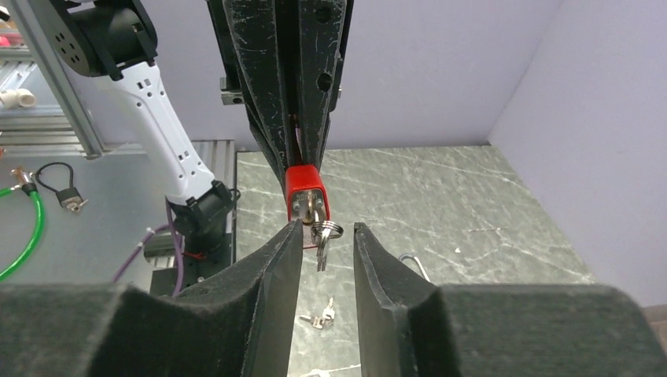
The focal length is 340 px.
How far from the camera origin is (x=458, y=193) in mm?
810

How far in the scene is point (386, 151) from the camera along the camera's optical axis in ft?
2.913

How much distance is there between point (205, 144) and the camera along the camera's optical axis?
2.667 ft

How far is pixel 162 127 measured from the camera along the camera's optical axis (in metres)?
0.447

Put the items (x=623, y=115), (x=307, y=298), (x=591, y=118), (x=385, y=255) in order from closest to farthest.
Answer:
(x=385, y=255) < (x=307, y=298) < (x=623, y=115) < (x=591, y=118)

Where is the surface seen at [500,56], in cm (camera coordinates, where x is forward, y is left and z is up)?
(80.4, -38.2, 30.9)

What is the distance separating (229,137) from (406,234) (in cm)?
47.9

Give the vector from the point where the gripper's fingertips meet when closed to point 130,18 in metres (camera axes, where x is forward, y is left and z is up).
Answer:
(0.238, 0.235, 0.212)

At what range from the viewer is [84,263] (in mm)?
567

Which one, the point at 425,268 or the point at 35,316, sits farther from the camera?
the point at 425,268

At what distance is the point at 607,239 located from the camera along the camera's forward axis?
66.3 centimetres

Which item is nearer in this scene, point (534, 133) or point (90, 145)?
point (90, 145)

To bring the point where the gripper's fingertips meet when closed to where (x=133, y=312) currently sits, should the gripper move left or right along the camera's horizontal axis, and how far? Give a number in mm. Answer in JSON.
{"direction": "left", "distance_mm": 16}

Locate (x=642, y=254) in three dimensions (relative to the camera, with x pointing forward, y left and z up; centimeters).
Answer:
(60.5, -54.3, -12.2)

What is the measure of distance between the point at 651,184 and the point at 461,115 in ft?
1.430

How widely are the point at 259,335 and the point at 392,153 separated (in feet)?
2.732

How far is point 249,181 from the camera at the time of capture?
2.468ft

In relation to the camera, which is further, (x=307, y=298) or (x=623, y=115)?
(x=623, y=115)

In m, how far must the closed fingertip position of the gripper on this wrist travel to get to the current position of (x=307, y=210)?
0.015

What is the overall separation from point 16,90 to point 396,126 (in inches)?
36.75

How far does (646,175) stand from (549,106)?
260 millimetres

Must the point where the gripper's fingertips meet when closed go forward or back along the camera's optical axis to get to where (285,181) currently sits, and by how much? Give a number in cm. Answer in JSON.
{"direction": "forward", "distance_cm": 2.7}

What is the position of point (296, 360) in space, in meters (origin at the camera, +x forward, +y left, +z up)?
(0.511, 0.065, -0.262)

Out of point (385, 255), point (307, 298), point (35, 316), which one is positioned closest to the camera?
point (35, 316)

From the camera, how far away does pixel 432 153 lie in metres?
0.905

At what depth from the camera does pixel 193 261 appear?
58.6 centimetres

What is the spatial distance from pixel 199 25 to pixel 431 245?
61.9 centimetres
